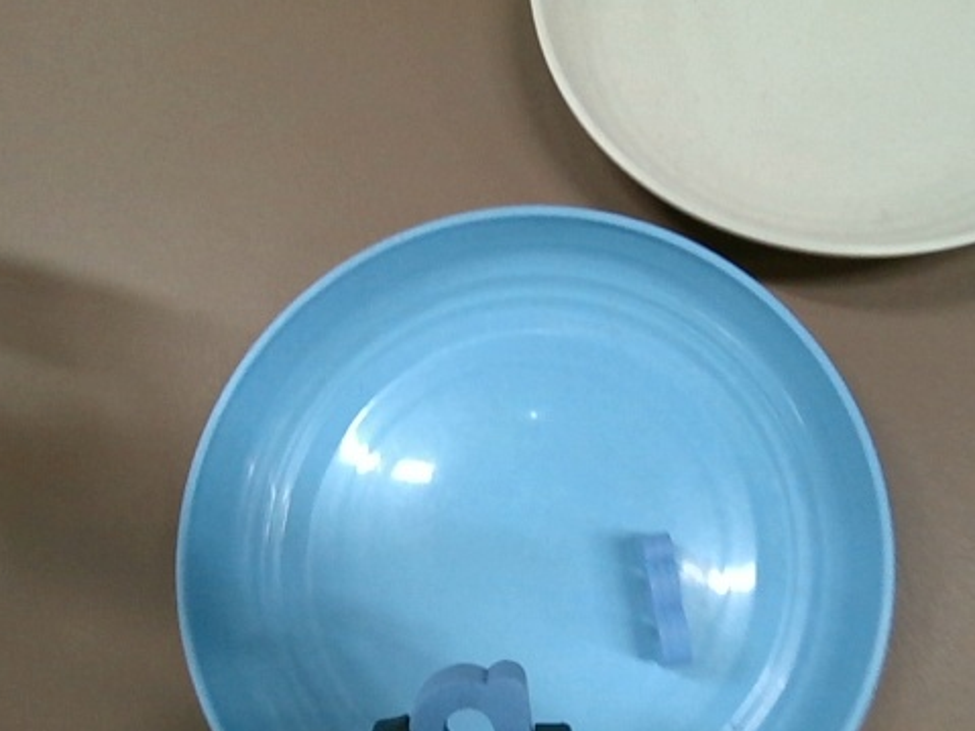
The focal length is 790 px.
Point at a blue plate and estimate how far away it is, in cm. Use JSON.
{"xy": [518, 391], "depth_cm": 24.5}
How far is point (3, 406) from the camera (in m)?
0.273
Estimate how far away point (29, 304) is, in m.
0.277
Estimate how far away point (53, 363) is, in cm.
27.3
